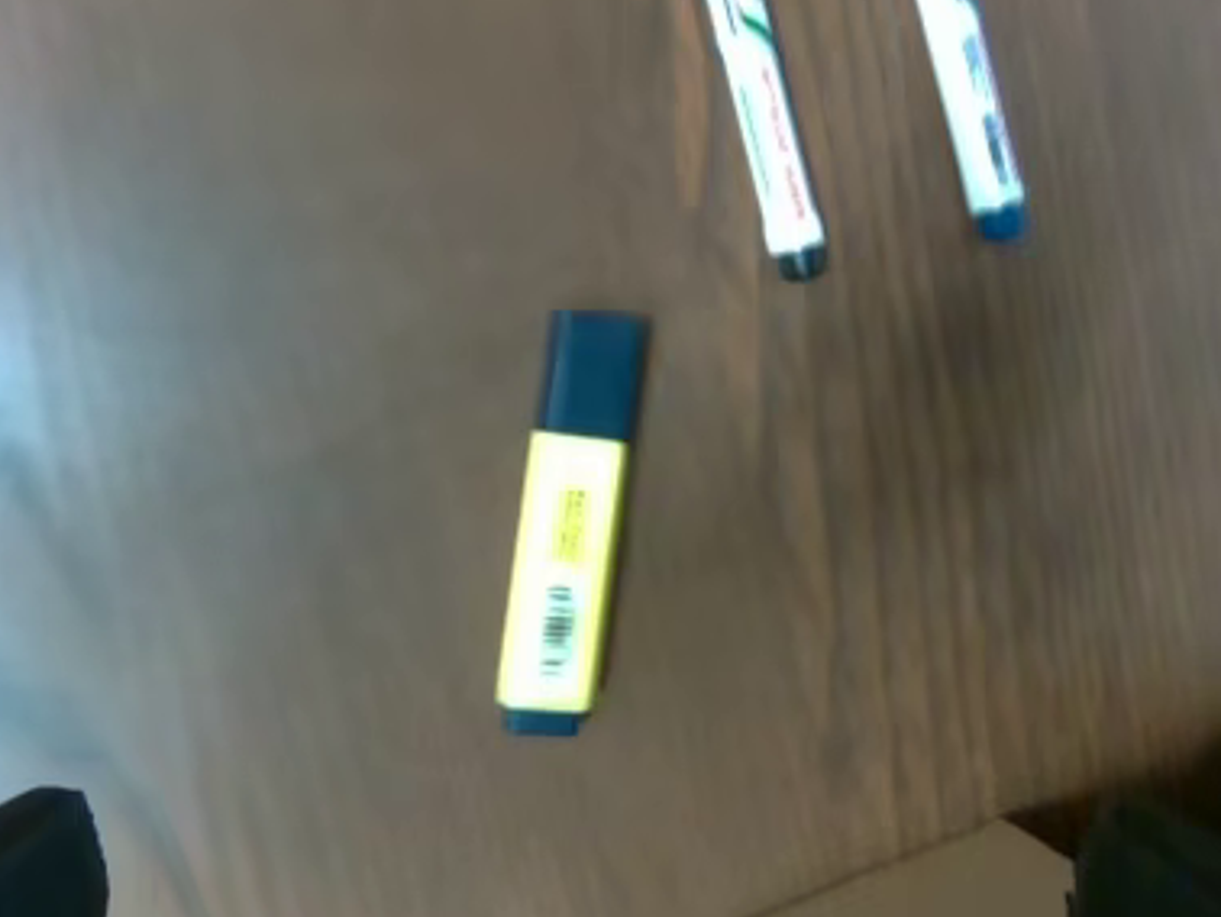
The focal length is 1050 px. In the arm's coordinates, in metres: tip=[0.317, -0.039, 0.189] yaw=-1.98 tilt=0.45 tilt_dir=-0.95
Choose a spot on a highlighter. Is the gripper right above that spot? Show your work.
Highlighter: pixel (553, 644)
Going straight down, the gripper lands at: (398, 548)
Gap right in the image ≈ 0.040 m
Gap up in the image ≈ -0.025 m
Image right, in the arm's axes = (cos(yaw), sin(yaw)) = (cos(-1.98), sin(-1.98)) = (-0.398, -0.917)
Image up, in the arm's axes = (-sin(yaw), cos(yaw)) = (0.917, -0.398)
Move = gap right × image right + gap up × image up = 0.040 × (-0.398, -0.917) + (-0.025) × (0.917, -0.398) = (-0.039, -0.027) m
Goal = tip + move = (0.317, -0.039) + (-0.039, -0.027) = (0.278, -0.066) m
Distance to move = √((-0.039)² + (-0.027)²) = 0.047 m
Lined up (within 0.02 m)? 0.047 ≥ 0.02, so no
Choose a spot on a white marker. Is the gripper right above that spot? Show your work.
White marker: pixel (741, 20)
Going straight down, the gripper lands at: (398, 548)
Gap right in the image ≈ 0.090 m
Gap up in the image ≈ 0.145 m
Image right, in the arm's axes = (cos(yaw), sin(yaw)) = (cos(-1.98), sin(-1.98)) = (-0.398, -0.917)
Image up, in the arm's axes = (-sin(yaw), cos(yaw)) = (0.917, -0.398)
Move = gap right × image right + gap up × image up = 0.090 × (-0.398, -0.917) + 0.145 × (0.917, -0.398) = (0.097, -0.140) m
Goal = tip + move = (0.317, -0.039) + (0.097, -0.140) = (0.414, -0.179) m
Distance to move = √(0.097² + (-0.140)²) = 0.170 m
Lined up (within 0.02 m)? 0.170 ≥ 0.02, so no
